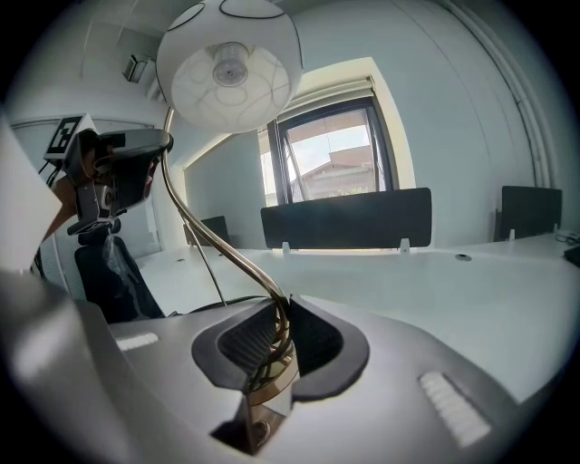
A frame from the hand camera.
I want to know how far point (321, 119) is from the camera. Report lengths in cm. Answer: 80.7 centimeters
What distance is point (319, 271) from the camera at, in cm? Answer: 46.0 centimeters
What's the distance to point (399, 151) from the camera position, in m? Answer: 0.556 meters
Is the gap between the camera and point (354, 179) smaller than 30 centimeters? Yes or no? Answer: no
